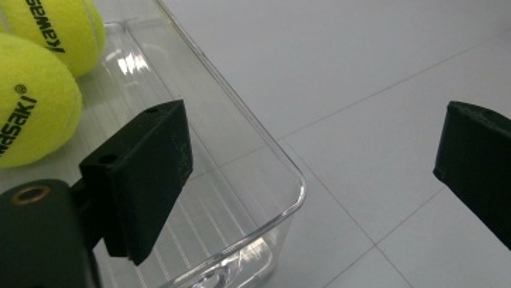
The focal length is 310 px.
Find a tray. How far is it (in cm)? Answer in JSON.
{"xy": [192, 256], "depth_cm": 14.9}
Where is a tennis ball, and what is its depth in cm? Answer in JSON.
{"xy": [38, 93], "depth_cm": 13.8}
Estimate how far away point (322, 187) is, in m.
0.190
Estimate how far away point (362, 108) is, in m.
0.244
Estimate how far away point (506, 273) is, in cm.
17.4
